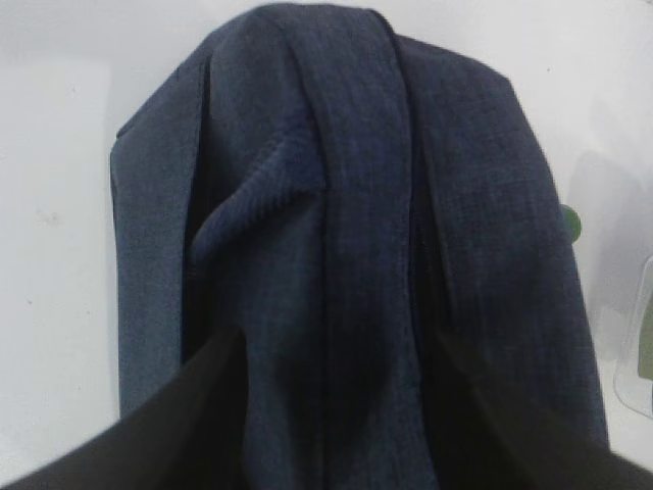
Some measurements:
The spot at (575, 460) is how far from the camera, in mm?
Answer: The distance between the lens and the spot at (575, 460) is 67 mm.
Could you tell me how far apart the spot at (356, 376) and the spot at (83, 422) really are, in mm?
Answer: Measured point to point, the spot at (356, 376) and the spot at (83, 422) are 156 mm apart.
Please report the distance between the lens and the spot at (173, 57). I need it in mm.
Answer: Relative to the camera, the spot at (173, 57) sits at a depth of 235 mm.
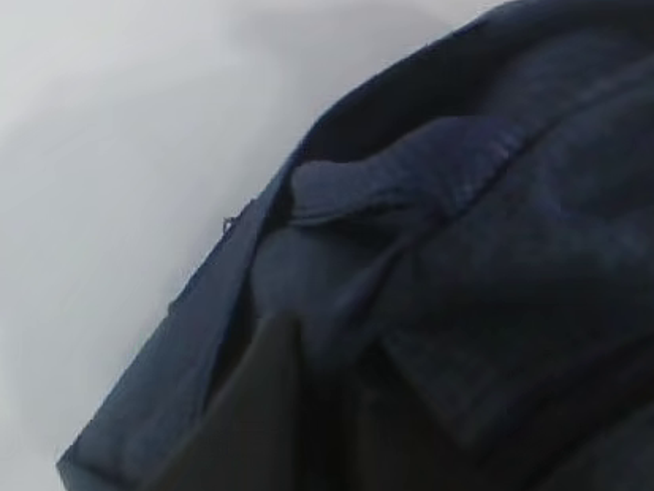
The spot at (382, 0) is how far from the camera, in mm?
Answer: The distance between the lens and the spot at (382, 0) is 319 mm.
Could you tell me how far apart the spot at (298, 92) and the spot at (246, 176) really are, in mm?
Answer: Measured point to point, the spot at (298, 92) and the spot at (246, 176) are 42 mm apart.
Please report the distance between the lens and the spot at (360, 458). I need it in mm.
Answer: Relative to the camera, the spot at (360, 458) sits at a depth of 82 mm.
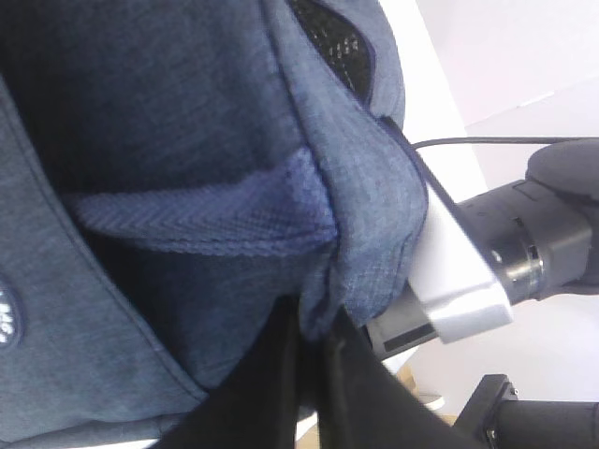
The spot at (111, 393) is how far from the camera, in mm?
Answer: The distance between the lens and the spot at (111, 393) is 126 mm.
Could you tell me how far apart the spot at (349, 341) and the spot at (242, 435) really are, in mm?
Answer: Measured point to point, the spot at (349, 341) and the spot at (242, 435) are 36 mm apart.
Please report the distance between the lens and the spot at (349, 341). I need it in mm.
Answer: Relative to the camera, the spot at (349, 341) sits at a depth of 94 mm.
